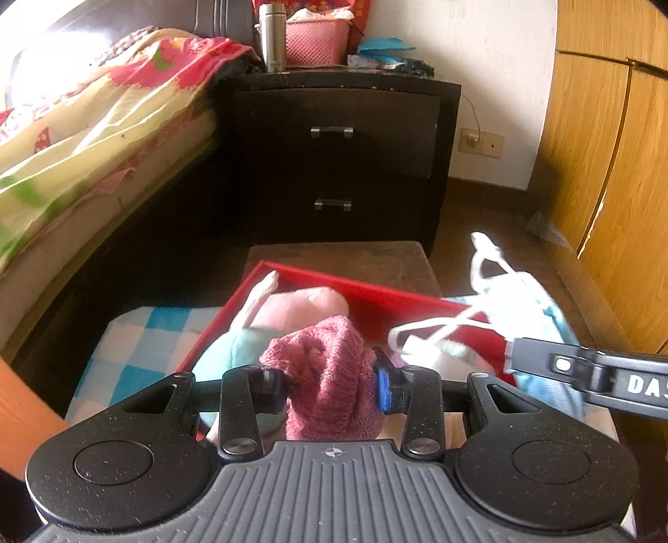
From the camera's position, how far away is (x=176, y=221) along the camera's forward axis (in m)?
0.548

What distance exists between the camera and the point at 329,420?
10.9 centimetres

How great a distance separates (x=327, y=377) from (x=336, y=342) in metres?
0.016

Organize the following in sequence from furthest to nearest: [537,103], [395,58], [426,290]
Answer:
[537,103] → [395,58] → [426,290]

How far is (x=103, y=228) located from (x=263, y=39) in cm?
56.3

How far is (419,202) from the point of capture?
71.4cm

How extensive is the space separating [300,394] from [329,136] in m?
0.632

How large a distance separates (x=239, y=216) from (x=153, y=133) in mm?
405

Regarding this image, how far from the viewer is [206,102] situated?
57.6 cm

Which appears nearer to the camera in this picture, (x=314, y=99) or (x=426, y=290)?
(x=426, y=290)

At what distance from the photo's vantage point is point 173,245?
0.544 m

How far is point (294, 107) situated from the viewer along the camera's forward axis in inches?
23.64

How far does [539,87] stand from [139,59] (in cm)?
124.7

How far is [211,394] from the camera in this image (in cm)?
8.5

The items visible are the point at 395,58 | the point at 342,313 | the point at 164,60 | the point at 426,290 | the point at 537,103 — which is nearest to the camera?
the point at 342,313

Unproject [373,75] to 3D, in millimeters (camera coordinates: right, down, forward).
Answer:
(81, -428, 543)

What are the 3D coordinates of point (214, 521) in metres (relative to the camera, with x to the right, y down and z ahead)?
(-0.021, 0.041, 0.039)

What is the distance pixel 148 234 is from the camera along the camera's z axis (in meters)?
0.464

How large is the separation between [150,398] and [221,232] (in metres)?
0.716

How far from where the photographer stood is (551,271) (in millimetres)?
820

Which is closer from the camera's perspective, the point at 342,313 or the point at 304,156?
the point at 342,313

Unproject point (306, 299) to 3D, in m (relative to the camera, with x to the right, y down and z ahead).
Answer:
(-0.023, 0.015, 0.262)

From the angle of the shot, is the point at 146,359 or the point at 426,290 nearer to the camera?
the point at 146,359
